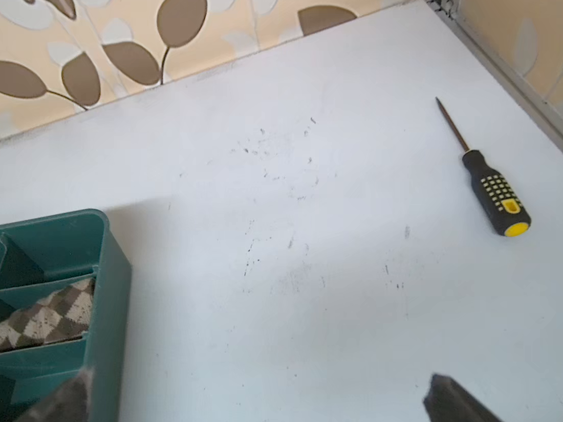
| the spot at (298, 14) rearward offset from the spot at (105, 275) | 0.271m. |
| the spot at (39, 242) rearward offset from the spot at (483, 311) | 0.055m. |
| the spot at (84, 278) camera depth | 0.339m. |
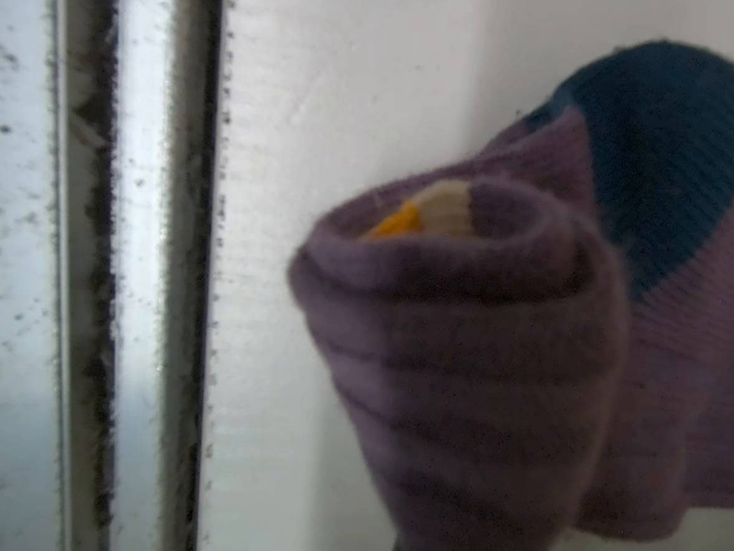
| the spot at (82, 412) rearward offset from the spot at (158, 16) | 0.020m. |
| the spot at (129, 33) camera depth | 0.084m. |
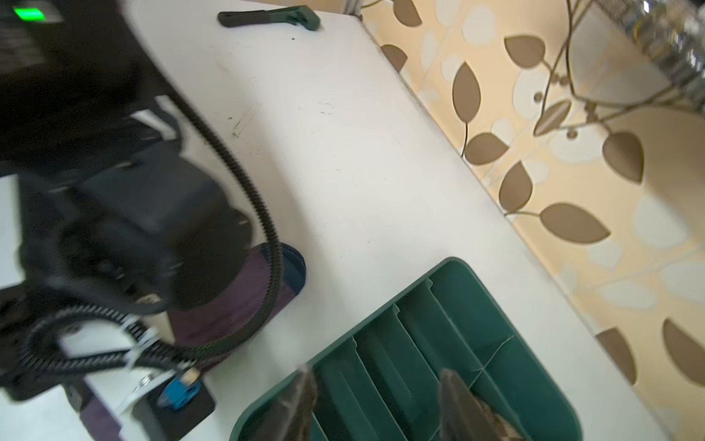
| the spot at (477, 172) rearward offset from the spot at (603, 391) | 0.203m. |
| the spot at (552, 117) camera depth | 0.497m. |
